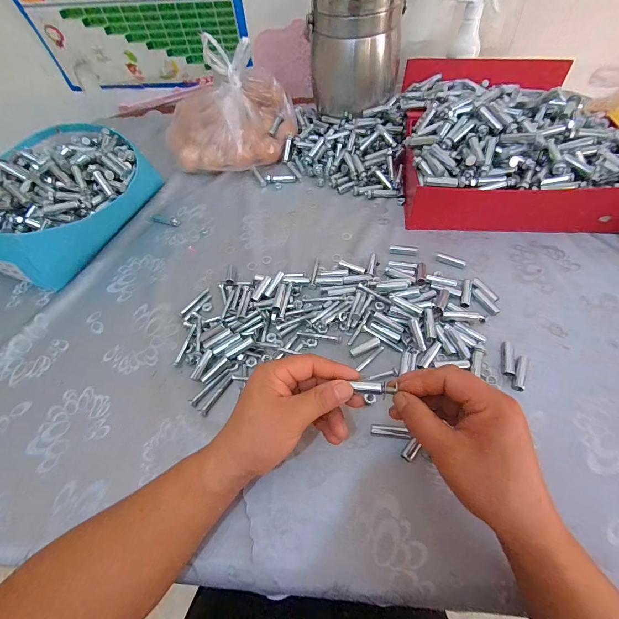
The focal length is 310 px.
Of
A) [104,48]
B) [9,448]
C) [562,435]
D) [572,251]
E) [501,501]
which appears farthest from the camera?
[104,48]

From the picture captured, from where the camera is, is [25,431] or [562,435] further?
[25,431]

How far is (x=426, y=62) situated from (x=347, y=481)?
2.391 feet

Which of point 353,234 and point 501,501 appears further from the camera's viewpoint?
point 353,234

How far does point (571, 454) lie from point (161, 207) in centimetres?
65.8

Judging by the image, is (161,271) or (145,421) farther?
(161,271)

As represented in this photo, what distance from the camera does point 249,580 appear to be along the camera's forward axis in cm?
27.4

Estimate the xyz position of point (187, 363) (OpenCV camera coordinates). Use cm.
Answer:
(-15.0, 6.7, 38.5)

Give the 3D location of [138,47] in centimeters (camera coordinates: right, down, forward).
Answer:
(-37.6, -57.7, 68.9)

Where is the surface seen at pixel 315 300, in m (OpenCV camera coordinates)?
(0.009, -0.011, 0.418)

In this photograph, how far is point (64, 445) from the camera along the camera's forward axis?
0.348m

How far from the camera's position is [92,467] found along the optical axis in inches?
13.14

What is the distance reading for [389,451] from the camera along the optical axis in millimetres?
314

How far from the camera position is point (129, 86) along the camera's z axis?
0.746m

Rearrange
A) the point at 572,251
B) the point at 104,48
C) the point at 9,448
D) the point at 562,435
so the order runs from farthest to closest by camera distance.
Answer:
the point at 104,48
the point at 572,251
the point at 9,448
the point at 562,435

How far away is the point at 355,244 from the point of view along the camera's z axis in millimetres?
474

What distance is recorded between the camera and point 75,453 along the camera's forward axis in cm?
34.1

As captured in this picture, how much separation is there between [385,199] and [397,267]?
0.501 ft

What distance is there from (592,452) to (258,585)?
33.8 centimetres

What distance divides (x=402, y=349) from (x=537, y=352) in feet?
0.494

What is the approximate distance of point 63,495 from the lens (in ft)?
1.050

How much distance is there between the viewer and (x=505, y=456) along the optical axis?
21.2 cm

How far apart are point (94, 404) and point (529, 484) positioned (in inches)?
17.07
